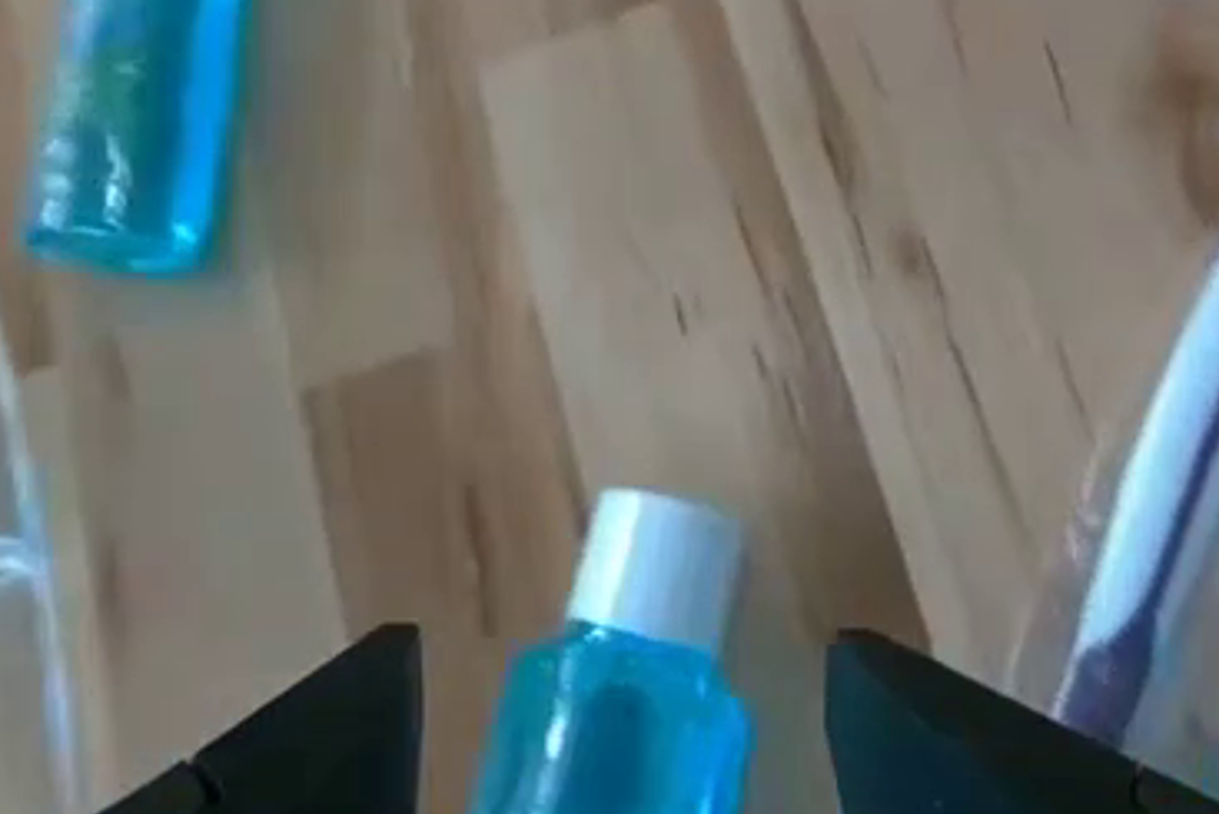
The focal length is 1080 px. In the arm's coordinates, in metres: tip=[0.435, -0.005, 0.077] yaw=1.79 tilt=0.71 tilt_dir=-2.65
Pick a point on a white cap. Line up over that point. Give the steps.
White cap: at (659, 569)
Spot straight below the gripper: (670, 743)
Gap right in the image ≈ 0.000 m
Gap up in the image ≈ 0.024 m
Image right, in the arm's axes = (cos(yaw), sin(yaw)) = (cos(1.79), sin(1.79)) = (-0.217, 0.976)
Image up, in the arm's axes = (-sin(yaw), cos(yaw)) = (-0.976, -0.217)
Move = gap right × image right + gap up × image up = 0.000 × (-0.217, 0.976) + 0.024 × (-0.976, -0.217) = (-0.023, -0.005) m
New position = tip + move = (0.435, -0.005) + (-0.023, -0.005) = (0.412, -0.010) m
Length of the move = √((-0.023)² + (-0.005)²) = 0.024 m
Already lined up (within 0.02 m)? 0.024 ≥ 0.02, so no
